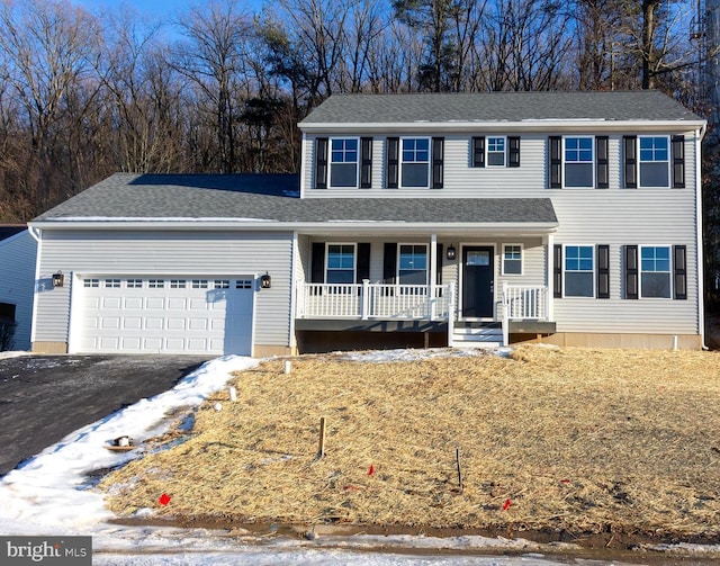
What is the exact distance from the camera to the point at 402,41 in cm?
3062

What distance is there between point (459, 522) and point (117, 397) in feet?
22.1

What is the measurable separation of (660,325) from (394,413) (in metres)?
8.74

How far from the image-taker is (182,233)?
1499cm

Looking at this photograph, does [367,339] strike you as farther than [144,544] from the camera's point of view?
Yes

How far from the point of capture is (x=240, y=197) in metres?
16.5

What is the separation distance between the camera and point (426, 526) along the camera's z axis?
548 cm

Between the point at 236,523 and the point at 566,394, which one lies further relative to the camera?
the point at 566,394

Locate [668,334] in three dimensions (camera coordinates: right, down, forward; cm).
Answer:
(695, 116, 1473)

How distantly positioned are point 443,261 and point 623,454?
884 centimetres

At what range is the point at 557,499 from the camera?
5.95 meters

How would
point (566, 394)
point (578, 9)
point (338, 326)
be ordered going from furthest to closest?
point (578, 9) > point (338, 326) > point (566, 394)

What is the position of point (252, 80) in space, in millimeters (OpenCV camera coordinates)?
(-5167, -9738, 31500)

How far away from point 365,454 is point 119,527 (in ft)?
8.93

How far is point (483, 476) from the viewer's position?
6.55 m

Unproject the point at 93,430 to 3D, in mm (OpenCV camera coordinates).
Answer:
(-3418, 1893, 8414)

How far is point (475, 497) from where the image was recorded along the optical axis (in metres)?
6.00

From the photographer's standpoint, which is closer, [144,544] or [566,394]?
[144,544]

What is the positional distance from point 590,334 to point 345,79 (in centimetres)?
2016

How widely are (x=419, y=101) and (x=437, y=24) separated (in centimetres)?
1358

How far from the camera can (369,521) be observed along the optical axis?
5574 mm

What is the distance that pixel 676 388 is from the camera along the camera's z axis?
9.98 m

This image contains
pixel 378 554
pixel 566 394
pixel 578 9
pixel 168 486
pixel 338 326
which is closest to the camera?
pixel 378 554
